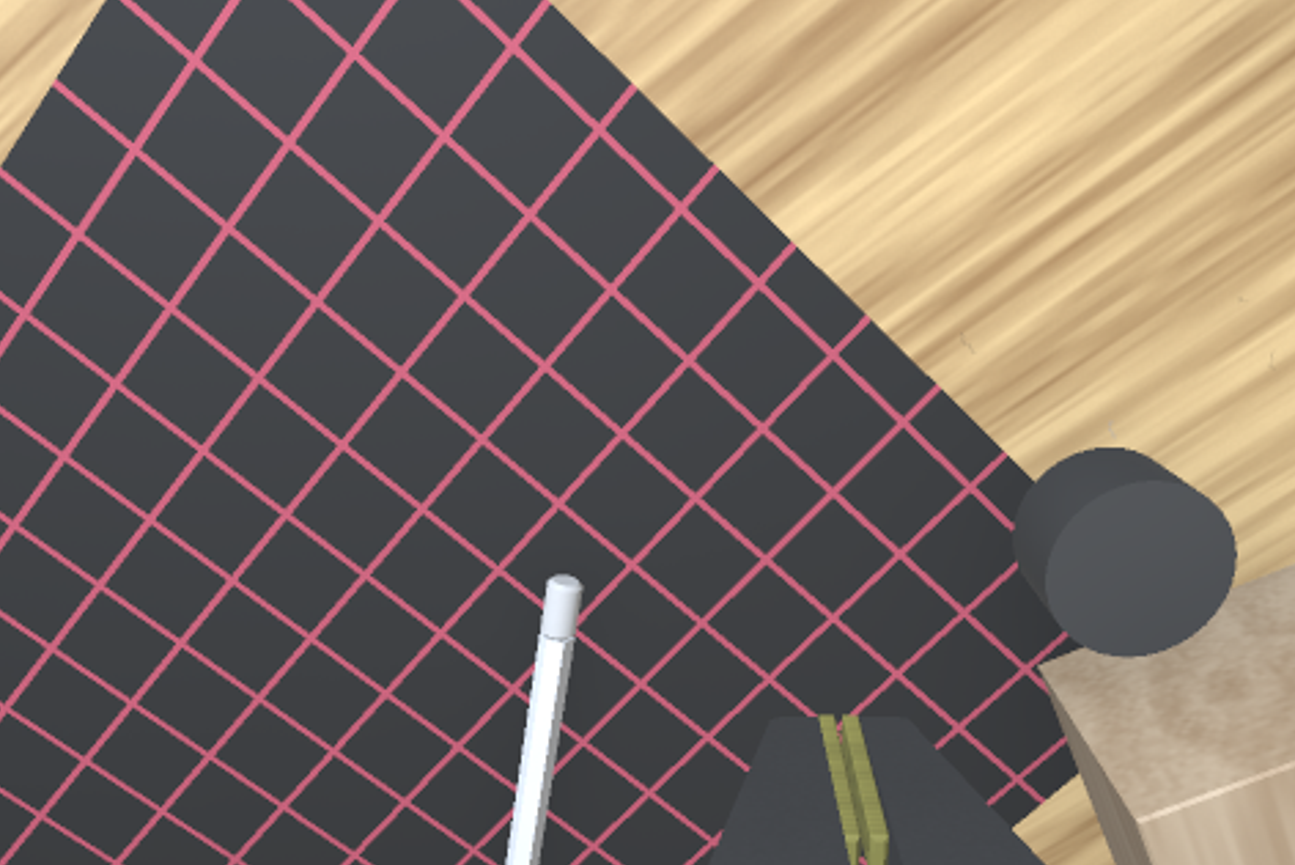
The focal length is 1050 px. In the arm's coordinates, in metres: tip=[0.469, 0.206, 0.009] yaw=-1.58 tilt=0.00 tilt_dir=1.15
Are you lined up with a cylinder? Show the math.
Cylinder: pixel (1123, 550)
Spot straight below the gripper: (786, 492)
Offset right in the picture ≈ 0.066 m
Offset up in the picture ≈ -0.004 m
Picture right, in the arm's axes = (cos(yaw), sin(yaw)) = (cos(-1.58), sin(-1.58)) = (-0.009, -1.000)
Picture up, in the arm's axes = (-sin(yaw), cos(yaw)) = (1.000, -0.009)
Move = offset right × picture right + offset up × picture up = 0.066 × (-0.009, -1.000) + (-0.004) × (1.000, -0.009) = (-0.005, -0.066) m
Target = tip + move = (0.469, 0.206) + (-0.005, -0.066) = (0.464, 0.140) m
Length of the move = √((-0.005)² + (-0.066)²) = 0.066 m
Lined up (within 0.02 m)? 0.066 ≥ 0.02, so no
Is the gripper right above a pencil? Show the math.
Pencil: pixel (533, 789)
Spot straight below the gripper: (786, 492)
Offset right in the picture ≈ -0.058 m
Offset up in the picture ≈ -0.072 m
Picture right, in the arm's axes = (cos(yaw), sin(yaw)) = (cos(-1.58), sin(-1.58)) = (-0.009, -1.000)
Picture up, in the arm's axes = (-sin(yaw), cos(yaw)) = (1.000, -0.009)
Move = offset right × picture right + offset up × picture up = -0.058 × (-0.009, -1.000) + (-0.072) × (1.000, -0.009) = (-0.071, 0.059) m
Target = tip + move = (0.469, 0.206) + (-0.071, 0.059) = (0.398, 0.265) m
Length of the move = √((-0.071)² + 0.059²) = 0.092 m
Lined up (within 0.02 m)? 0.092 ≥ 0.02, so no
